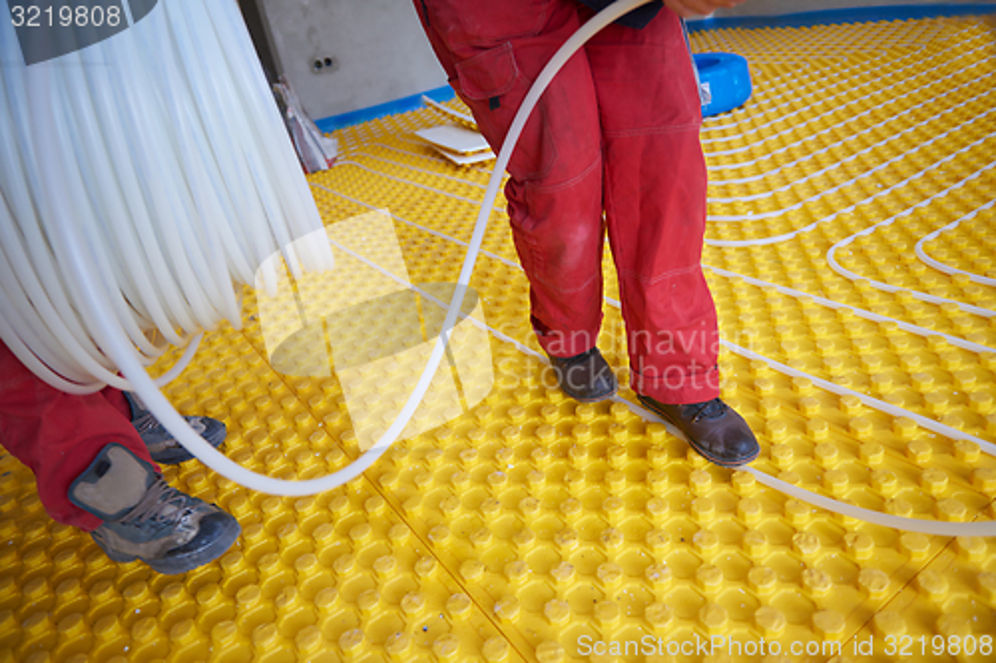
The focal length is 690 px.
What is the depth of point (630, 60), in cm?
114.5
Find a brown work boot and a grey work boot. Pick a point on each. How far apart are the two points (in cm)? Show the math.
Brown work boot: at (712, 431), depth ≈ 122.3 cm
Grey work boot: at (150, 514), depth ≈ 116.4 cm
Gap in the image plane ≈ 97.2 cm
Depth gap = 122.3 − 116.4 = 5.9 cm
Total distance = √(gap in the image plane² + depth gap²) = √(97.2² + 5.9²) = 97.4 cm
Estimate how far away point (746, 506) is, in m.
1.140
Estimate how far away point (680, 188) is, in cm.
115.8
